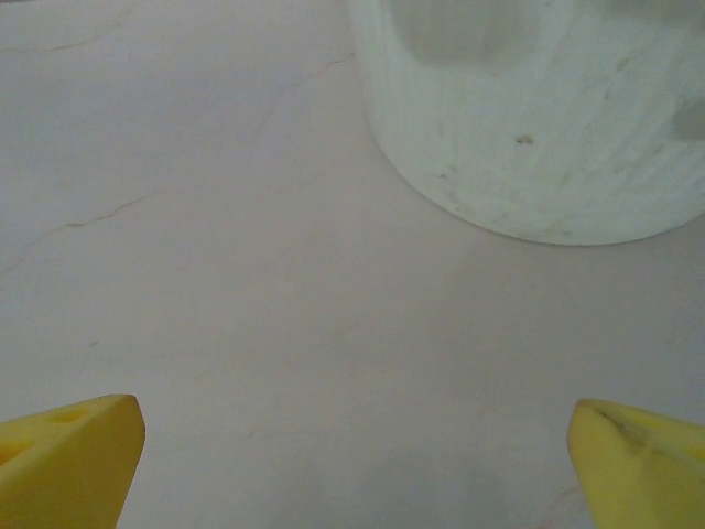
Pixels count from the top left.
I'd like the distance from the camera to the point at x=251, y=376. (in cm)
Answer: About 19.7 centimeters.
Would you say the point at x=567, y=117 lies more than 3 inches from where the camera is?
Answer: Yes.
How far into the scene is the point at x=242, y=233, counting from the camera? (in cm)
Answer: About 23.2 centimeters.
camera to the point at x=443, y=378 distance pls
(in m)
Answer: About 0.187 meters.
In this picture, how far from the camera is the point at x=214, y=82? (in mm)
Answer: About 288 millimeters.
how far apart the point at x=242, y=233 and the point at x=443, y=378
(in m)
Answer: About 0.126 meters.
